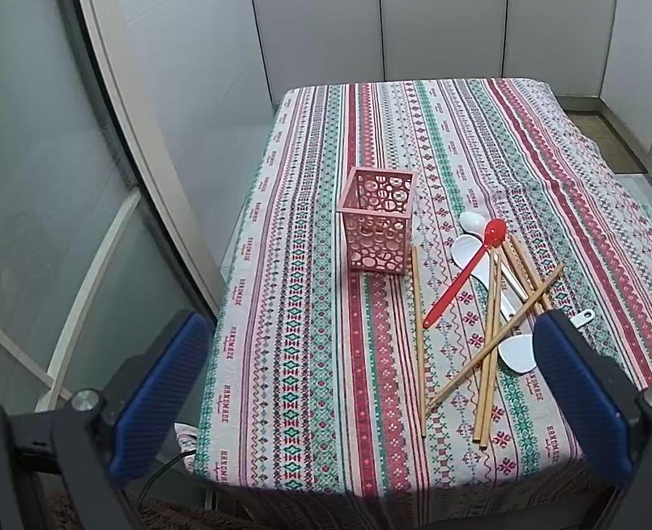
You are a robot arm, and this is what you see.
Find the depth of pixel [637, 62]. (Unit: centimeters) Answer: 84
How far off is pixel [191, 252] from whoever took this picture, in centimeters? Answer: 56
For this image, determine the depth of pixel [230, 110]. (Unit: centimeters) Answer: 97
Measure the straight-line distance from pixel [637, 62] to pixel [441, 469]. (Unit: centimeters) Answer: 125
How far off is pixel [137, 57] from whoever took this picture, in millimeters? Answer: 563
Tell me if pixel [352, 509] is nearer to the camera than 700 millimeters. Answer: Yes.
